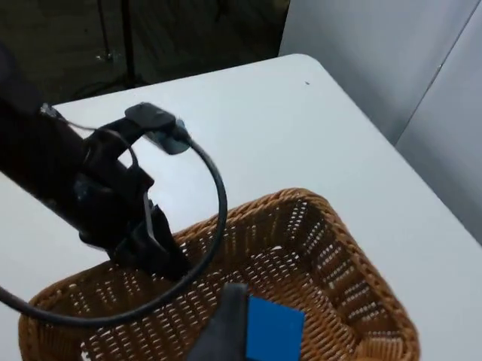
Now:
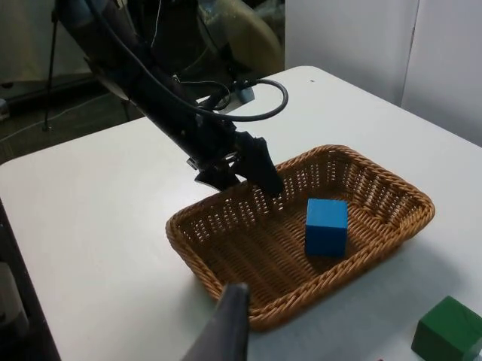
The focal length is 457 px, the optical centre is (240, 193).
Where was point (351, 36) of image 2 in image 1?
[366, 36]
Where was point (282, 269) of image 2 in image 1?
out of view
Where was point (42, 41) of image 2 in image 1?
out of view
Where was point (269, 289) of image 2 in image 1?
out of view
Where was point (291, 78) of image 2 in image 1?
[284, 70]
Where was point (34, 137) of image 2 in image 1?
out of view
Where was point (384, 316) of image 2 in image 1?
out of view
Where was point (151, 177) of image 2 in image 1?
hidden
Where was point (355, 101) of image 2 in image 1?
[349, 126]
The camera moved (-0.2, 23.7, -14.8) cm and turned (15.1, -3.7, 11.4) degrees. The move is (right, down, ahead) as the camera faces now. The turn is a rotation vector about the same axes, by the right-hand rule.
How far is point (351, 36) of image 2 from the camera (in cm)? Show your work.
Match in image 1: (366, 36)
Lens distortion: small
With the camera's turn undone = (366, 36) rotated by (-15.1, 3.7, -11.4) degrees = (369, 137)
Shift in y = 137 - 36 = 101 px
Pixels from centre = 137 - 193 = -56 px
Depth = (focal length · move down - pixels from centre · move ahead) / shift = (457 · 23.7 - (-56) · (-14.8)) / 101 = (10830.9 - 828.8) / 101 = 10002.1 / 101 = 99.0 cm
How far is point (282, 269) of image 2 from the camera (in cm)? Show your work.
Match in image 1: out of view, so can't triangulate
Depth by eye ≈ 57.0 cm
